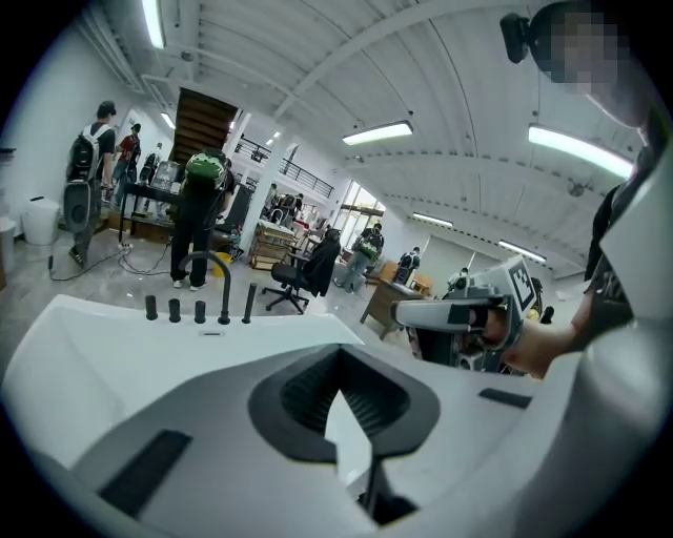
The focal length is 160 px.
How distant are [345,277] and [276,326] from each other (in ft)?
7.418

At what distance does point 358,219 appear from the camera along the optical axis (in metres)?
4.450

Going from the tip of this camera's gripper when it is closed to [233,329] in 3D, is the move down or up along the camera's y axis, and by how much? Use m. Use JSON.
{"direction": "down", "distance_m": 0.185}

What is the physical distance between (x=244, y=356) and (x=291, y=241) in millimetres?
2466

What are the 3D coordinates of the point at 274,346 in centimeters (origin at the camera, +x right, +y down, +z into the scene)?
(-24.3, 31.4, 57.9)

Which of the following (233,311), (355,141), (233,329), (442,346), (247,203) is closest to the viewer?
(442,346)

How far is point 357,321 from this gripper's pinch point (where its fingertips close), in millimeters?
2093

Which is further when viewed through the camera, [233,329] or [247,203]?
[247,203]

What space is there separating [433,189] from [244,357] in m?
3.567

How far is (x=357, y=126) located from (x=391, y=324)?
8.836ft

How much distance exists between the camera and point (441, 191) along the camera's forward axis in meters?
2.527

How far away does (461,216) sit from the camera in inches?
110.88

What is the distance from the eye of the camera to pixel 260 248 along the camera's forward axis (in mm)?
2411

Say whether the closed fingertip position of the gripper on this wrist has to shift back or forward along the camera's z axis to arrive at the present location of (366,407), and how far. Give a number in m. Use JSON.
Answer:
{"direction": "back", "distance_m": 0.034}

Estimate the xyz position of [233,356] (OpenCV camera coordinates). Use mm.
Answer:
(-359, 314, 464)

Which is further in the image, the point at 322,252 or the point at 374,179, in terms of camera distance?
the point at 374,179

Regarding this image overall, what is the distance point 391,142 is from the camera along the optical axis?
6.257 ft

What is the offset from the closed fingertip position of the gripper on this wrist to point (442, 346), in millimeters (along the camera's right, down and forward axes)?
(108, 32, 35)

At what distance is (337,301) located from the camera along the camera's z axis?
8.013ft

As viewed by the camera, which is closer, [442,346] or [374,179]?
[442,346]

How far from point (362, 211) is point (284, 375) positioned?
4711 millimetres

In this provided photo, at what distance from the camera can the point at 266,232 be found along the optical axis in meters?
2.405

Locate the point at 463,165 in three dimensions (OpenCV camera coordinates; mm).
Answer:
(1581, -1278, 1466)

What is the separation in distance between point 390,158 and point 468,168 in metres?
1.203

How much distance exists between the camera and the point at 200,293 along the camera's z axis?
1.289 m

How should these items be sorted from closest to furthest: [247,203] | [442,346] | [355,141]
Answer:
[442,346] → [355,141] → [247,203]

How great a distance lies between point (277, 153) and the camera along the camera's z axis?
7.532 ft
